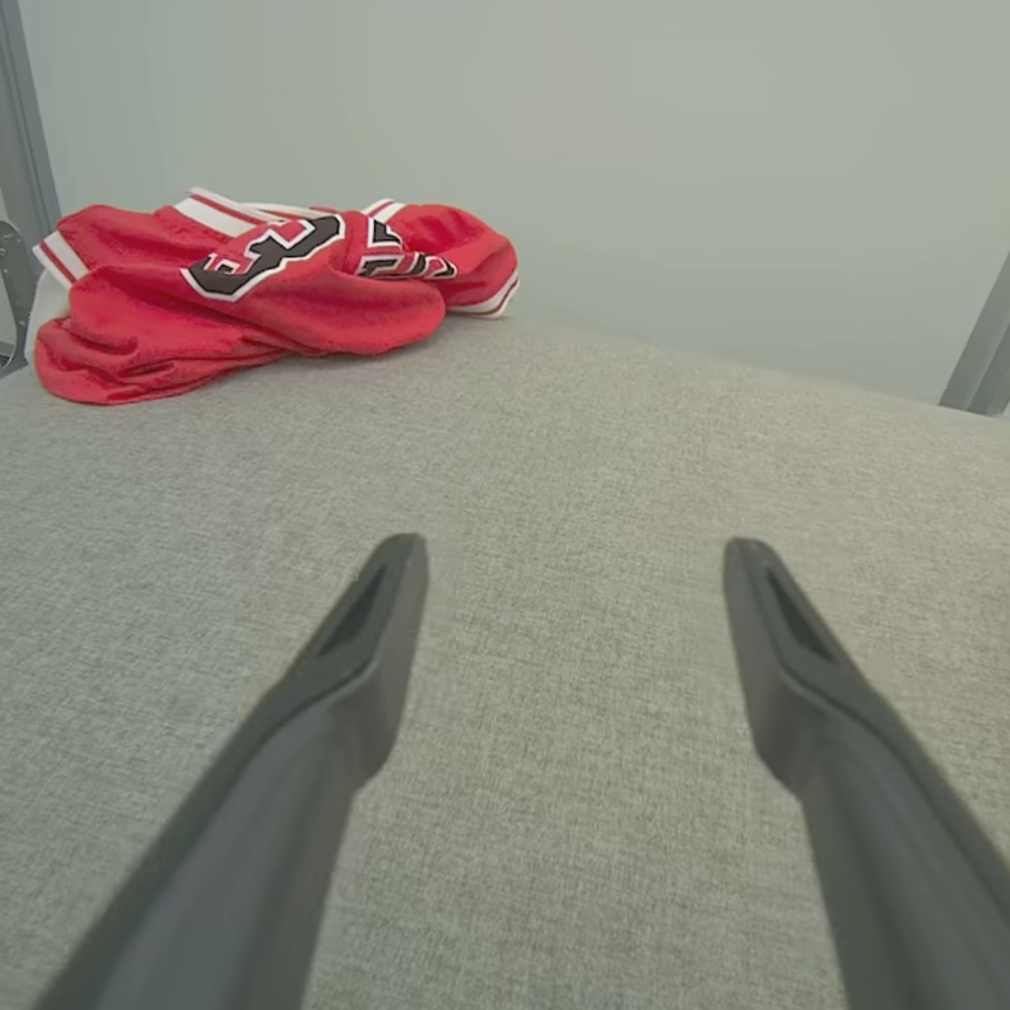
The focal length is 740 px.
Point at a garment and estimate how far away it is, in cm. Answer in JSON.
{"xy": [212, 285], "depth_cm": 33.4}
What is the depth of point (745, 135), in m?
0.645
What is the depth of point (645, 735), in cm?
21.4
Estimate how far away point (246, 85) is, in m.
0.691
